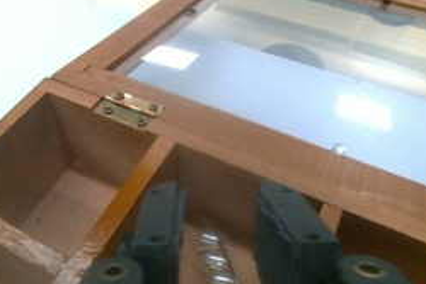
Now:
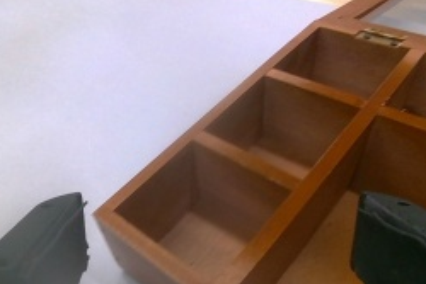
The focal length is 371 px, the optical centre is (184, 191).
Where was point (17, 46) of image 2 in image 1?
out of view
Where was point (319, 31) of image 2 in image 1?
[48, 97]
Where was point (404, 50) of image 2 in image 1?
[152, 136]
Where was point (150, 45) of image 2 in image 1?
out of view
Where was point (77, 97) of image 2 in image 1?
out of view
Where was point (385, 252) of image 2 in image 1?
on the gripper
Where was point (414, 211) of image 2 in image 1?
on the gripper
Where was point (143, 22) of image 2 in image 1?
out of view
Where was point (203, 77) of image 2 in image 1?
out of view
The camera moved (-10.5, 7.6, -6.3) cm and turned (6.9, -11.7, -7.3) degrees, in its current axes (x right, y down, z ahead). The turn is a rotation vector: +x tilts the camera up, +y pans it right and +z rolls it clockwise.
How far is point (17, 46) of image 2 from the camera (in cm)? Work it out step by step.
Same point in image 1: out of view, so can't triangulate
Estimated depth ≈ 37.5 cm
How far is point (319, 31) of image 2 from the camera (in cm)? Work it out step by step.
Same point in image 1: (48, 97)
Lens distortion: small
Corrected for the turn = (48, 97) rotated by (-6.9, 11.7, 7.3) degrees = (140, 136)
Disparity in x = 140 - 319 = -179 px
Pixels from centre = 140 - 184 = -44 px
Depth = (focal length * move right - pixels from centre * move ahead) / disparity = (371 * (-10.5) - (-44) * (-6.3)) / (-179) = (-3895.5 - 277.2) / (-179) = -4172.7 / (-179) = 23.3 cm
